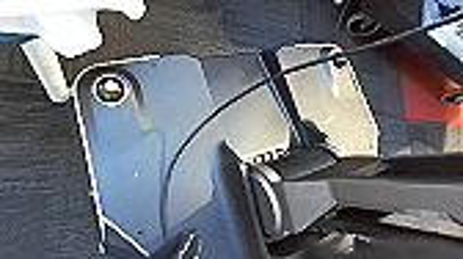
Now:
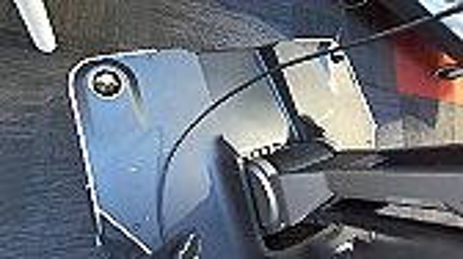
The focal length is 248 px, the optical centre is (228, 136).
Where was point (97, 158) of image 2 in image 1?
[101, 164]
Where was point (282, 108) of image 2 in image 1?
[285, 114]
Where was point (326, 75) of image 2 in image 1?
[329, 81]
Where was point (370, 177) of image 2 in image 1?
[374, 186]
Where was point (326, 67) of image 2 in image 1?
[329, 72]
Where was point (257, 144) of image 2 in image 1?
[260, 150]
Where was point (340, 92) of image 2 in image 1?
[343, 97]
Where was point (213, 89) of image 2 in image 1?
[216, 95]
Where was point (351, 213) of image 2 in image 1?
[355, 222]
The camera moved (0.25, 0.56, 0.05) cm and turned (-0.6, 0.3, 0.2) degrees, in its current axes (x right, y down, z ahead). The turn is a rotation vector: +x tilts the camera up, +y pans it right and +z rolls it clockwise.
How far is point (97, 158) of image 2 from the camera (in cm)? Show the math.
Match in image 1: (101, 164)
Lens distortion: small
Corrected for the turn = (101, 164) rotated by (0.6, -0.3, -0.2) degrees = (100, 162)
Disparity in y = 162 - 158 = 4 px, too small to triangulate
Depth by eye ≈ 38.1 cm
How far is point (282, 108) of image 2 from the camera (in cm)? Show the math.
Match in image 1: (285, 114)
Lens distortion: small
Corrected for the turn = (285, 114) rotated by (0.6, -0.3, -0.2) degrees = (284, 111)
Disparity in y = 111 - 108 = 3 px, too small to triangulate
Depth by eye ≈ 57.8 cm
